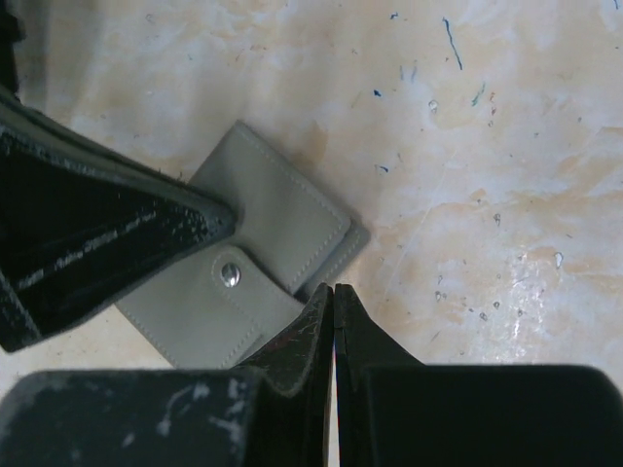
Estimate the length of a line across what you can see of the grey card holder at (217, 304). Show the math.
Actual size ≈ 10.9 cm
Edges: (156, 347), (305, 178)
Size in pixels = √((305 − 156)² + (347 − 178)²) = 225 px
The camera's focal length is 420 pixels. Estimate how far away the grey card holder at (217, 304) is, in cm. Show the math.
Depth = focal length × actual size ÷ size in pixels = 420 × 10.9 ÷ 225 = 20.3 cm
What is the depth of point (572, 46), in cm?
17.5
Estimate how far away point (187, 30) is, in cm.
20.6
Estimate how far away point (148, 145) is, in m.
0.210
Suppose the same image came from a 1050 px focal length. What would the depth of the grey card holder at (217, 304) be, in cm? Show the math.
Depth = focal length × actual size ÷ size in pixels = 1050 × 10.9 ÷ 225 = 50.9 cm
